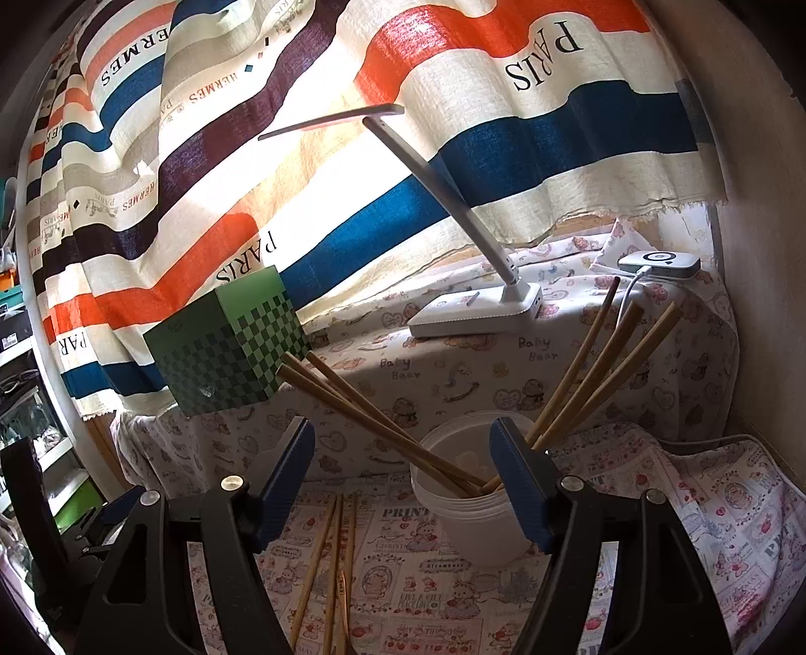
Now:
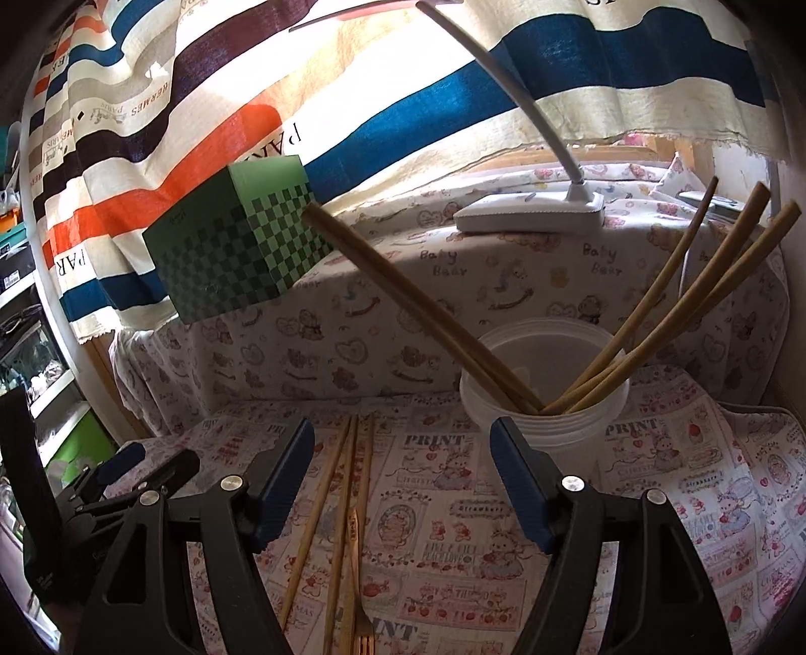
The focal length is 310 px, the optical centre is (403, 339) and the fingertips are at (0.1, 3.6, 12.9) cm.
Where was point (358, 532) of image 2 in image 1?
[346, 588]
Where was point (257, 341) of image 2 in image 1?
[251, 434]
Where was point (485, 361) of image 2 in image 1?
[426, 457]
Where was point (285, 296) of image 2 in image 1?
[273, 398]
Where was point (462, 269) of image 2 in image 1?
[416, 373]
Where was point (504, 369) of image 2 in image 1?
[444, 462]
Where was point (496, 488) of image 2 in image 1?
[457, 548]
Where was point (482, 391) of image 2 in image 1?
[429, 480]
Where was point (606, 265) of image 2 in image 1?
[541, 353]
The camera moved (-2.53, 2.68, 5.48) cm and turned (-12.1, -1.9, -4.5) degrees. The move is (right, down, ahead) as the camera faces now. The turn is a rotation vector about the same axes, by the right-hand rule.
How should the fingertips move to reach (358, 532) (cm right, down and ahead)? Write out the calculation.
Same point in image 1: (346, 588)
Lens distortion: too large to triangulate
Depth by eye ~ 19.0 cm
Right of the camera ~ -3.2 cm
Down from the camera ~ 13.9 cm
From the fingertips = (right, down, depth) - fingertips = (-3.2, 13.9, 19.0) - (0.1, 3.6, 12.9) = (-3.3, 10.3, 6.1) cm
Between the fingers? no
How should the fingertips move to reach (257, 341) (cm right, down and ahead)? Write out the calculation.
Same point in image 1: (251, 434)
Lens distortion: too large to triangulate
Depth by eye ~ 33.0 cm
Right of the camera ~ -16.9 cm
Down from the camera ~ 0.2 cm
From the fingertips = (right, down, depth) - fingertips = (-16.9, 0.2, 33.0) - (0.1, 3.6, 12.9) = (-17.0, -3.4, 20.1) cm
Between the fingers? no
